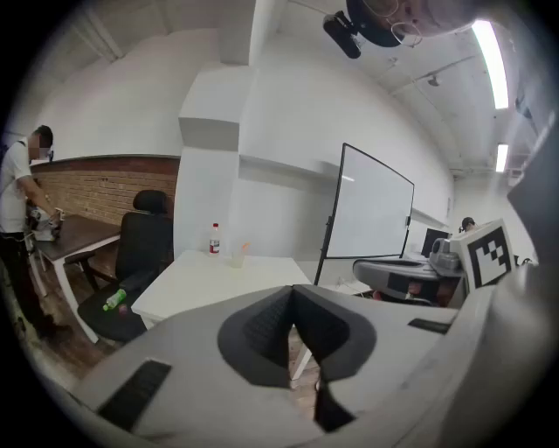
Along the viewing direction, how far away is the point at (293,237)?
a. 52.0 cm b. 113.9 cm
b.
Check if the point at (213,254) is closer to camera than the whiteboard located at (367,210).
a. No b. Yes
b.
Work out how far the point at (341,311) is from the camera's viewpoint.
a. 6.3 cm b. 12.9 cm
a.
